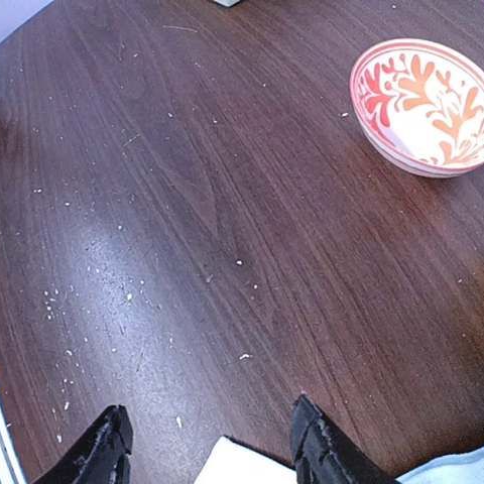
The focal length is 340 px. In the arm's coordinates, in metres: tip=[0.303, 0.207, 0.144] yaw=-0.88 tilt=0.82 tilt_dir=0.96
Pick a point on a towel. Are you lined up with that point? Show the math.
Towel: pixel (226, 468)
Spot straight below the gripper: (265, 390)
Gap right in the picture: about -0.028 m
Gap up in the picture: about -0.057 m
Picture right, in the arm's axes = (cos(yaw), sin(yaw)) = (cos(-0.88), sin(-0.88)) = (0.637, -0.771)
Picture up, in the arm's axes = (-sin(yaw), cos(yaw)) = (0.771, 0.637)
Move = gap right * picture right + gap up * picture up = -0.028 * (0.637, -0.771) + (-0.057) * (0.771, 0.637) = (-0.062, -0.015) m
New position = tip + move = (0.303, 0.207) + (-0.062, -0.015) = (0.241, 0.192) m
Length of the move = sqrt((-0.062)^2 + (-0.015)^2) = 0.064 m
Lined up (within 0.02 m)? 0.064 >= 0.02, so no
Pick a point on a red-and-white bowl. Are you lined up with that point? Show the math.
Red-and-white bowl: pixel (430, 110)
Spot straight below the gripper: (265, 390)
Gap right in the picture: about 0.153 m
Gap up in the picture: about 0.189 m
Picture right, in the arm's axes = (cos(yaw), sin(yaw)) = (cos(-0.88), sin(-0.88)) = (0.637, -0.771)
Picture up, in the arm's axes = (-sin(yaw), cos(yaw)) = (0.771, 0.637)
Move = gap right * picture right + gap up * picture up = 0.153 * (0.637, -0.771) + 0.189 * (0.771, 0.637) = (0.243, 0.002) m
New position = tip + move = (0.303, 0.207) + (0.243, 0.002) = (0.546, 0.209) m
Length of the move = sqrt(0.243^2 + 0.002^2) = 0.243 m
Lined up (within 0.02 m)? 0.243 >= 0.02, so no
